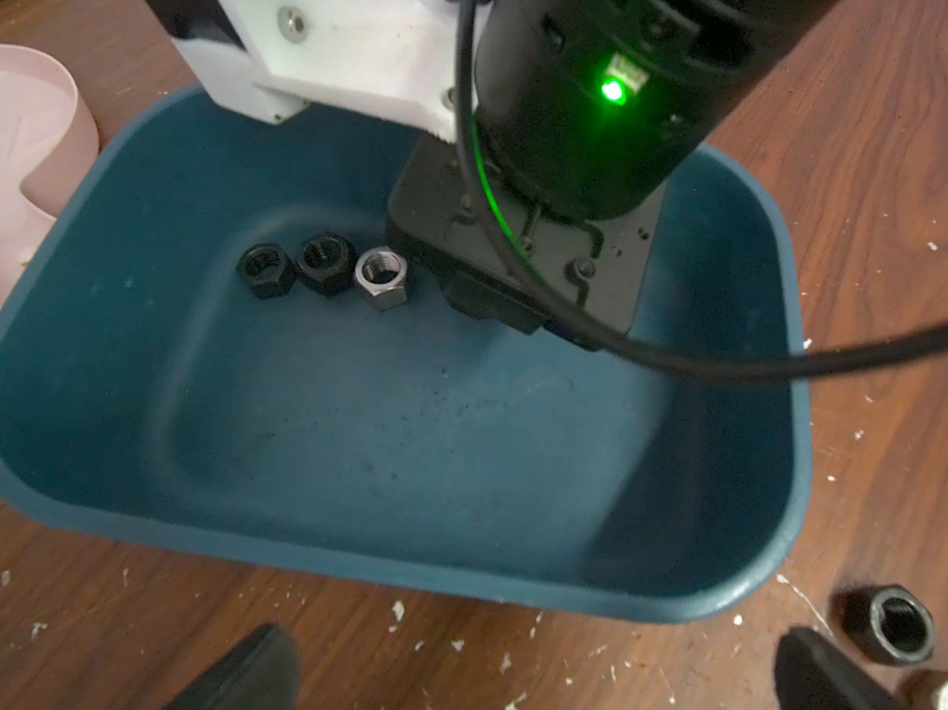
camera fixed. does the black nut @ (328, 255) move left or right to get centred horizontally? right
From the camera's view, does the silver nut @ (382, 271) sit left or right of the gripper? left
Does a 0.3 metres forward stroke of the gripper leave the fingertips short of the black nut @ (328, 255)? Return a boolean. false
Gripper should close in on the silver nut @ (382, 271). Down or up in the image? up
